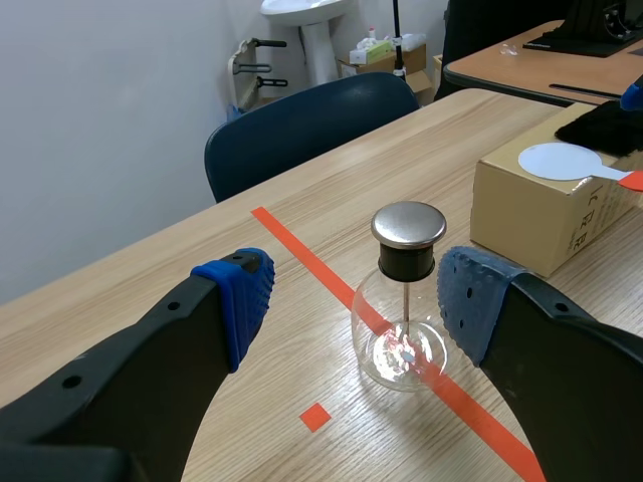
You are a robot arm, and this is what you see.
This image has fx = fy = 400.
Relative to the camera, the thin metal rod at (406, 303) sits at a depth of 0.281 m.
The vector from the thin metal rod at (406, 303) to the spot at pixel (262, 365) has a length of 0.164 m.
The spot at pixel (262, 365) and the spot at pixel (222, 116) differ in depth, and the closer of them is the spot at pixel (262, 365).
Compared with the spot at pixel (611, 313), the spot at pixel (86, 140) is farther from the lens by 1.028 m.
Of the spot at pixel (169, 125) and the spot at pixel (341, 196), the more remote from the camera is the spot at pixel (169, 125).
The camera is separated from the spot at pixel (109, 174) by 1.464 m.
